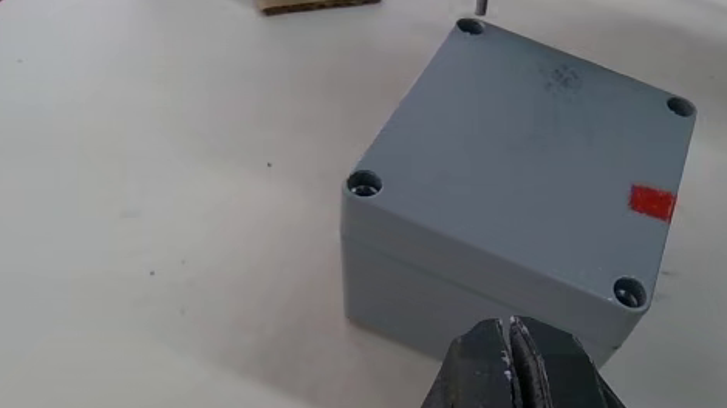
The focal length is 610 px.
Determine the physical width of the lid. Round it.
7 cm
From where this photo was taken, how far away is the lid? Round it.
15 cm
